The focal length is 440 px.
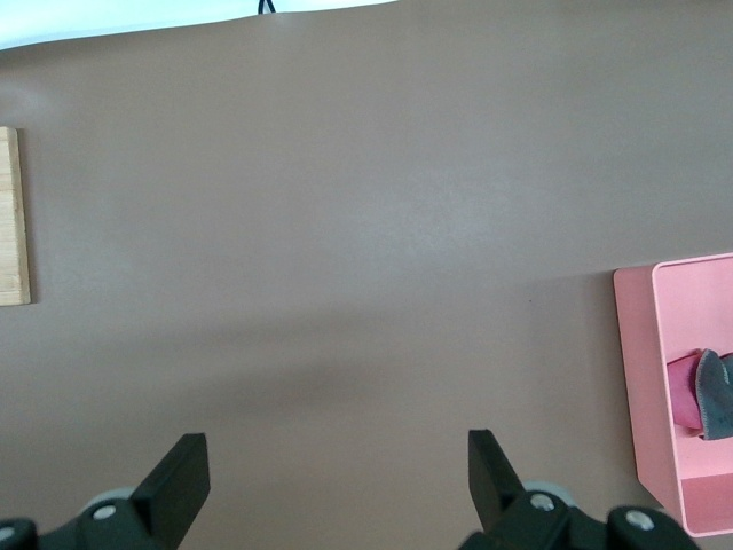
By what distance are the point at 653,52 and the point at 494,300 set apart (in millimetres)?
402

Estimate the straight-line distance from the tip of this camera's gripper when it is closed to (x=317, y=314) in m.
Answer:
0.447

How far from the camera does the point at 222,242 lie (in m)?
0.606

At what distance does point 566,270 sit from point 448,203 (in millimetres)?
186

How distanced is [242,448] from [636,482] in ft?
1.801

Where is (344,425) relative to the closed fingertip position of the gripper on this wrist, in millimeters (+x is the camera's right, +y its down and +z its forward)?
(-24, 145, 445)

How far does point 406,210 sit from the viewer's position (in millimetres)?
604

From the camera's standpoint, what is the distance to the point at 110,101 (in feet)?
1.981

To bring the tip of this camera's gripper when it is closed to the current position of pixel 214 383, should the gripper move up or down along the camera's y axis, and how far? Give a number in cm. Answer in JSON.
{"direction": "down", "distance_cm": 8.7}

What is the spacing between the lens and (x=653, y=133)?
600 millimetres

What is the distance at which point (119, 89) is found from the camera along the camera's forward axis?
1.980ft

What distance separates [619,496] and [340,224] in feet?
1.772

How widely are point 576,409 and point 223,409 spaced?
1.597 feet

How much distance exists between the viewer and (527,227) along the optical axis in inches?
23.75

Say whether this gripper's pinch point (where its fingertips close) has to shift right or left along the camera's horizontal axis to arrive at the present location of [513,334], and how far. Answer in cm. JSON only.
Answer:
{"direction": "right", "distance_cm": 20.8}

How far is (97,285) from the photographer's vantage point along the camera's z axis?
1.994 ft

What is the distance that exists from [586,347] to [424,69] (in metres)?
0.441

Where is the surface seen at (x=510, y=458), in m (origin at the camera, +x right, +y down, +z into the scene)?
(0.195, 0.251, 0.609)

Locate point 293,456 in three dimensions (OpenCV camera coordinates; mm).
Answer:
(-104, 248, 610)

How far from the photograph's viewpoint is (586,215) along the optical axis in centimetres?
60.2

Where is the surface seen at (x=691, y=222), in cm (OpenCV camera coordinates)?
(44.1, -7.4, 60.2)

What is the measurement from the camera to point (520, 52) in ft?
1.964
